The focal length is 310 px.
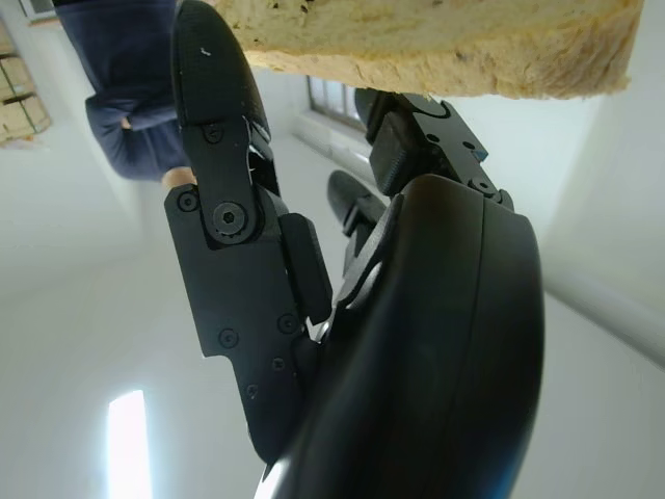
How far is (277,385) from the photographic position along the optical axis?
0.07 meters

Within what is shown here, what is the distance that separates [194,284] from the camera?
3.01 inches

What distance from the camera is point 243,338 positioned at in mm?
76

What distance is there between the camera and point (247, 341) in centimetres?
7.5

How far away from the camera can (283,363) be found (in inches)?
2.94

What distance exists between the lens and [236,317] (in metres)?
0.08
